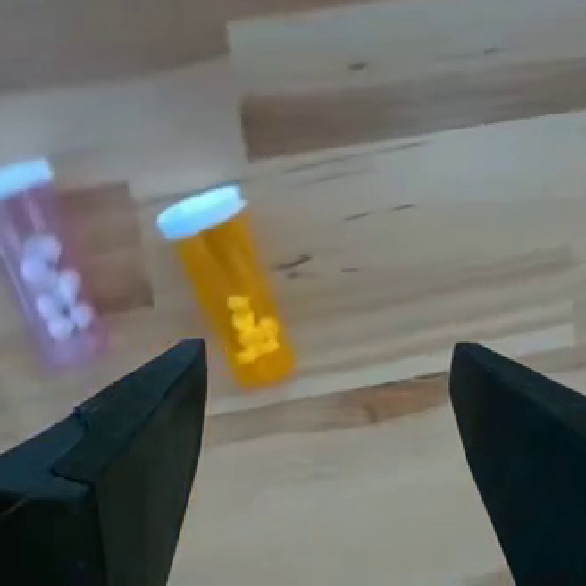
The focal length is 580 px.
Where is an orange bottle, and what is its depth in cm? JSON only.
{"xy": [231, 286], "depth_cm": 19.6}
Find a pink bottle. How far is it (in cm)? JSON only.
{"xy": [38, 272], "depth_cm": 19.1}
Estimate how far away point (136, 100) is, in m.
0.193
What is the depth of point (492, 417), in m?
0.090
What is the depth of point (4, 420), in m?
0.214
